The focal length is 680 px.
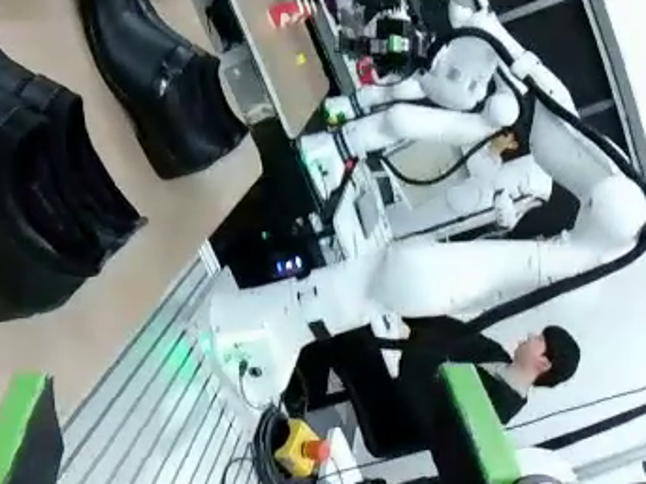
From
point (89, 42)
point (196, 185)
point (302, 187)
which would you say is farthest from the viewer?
point (302, 187)

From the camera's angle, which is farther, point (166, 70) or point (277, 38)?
point (277, 38)

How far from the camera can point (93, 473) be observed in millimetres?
709

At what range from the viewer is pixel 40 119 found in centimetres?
40.3

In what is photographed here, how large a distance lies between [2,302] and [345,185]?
191.4cm

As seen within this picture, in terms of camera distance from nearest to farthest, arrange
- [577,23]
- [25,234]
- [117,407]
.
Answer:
[25,234], [117,407], [577,23]

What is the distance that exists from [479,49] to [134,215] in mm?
824

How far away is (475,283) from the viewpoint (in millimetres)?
993

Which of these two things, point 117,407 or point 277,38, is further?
point 277,38

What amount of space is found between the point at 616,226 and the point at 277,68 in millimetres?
1402

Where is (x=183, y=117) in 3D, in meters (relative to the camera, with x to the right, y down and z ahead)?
(-0.159, -0.143, 0.764)

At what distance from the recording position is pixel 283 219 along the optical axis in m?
2.17

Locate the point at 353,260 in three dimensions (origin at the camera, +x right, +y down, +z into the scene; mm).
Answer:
(48, 30, 1079)

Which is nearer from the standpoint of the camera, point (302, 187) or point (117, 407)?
point (117, 407)

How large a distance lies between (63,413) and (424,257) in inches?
24.91

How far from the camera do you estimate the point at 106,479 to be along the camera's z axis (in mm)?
727

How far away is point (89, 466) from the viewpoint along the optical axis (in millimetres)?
704

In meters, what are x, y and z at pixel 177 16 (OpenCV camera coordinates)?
(-0.230, -0.364, 1.043)

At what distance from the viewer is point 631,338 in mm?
3890

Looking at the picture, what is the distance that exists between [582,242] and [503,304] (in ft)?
0.50

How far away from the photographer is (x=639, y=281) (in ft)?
14.49

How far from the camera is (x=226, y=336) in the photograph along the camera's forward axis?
3.547ft

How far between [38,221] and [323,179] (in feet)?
5.89
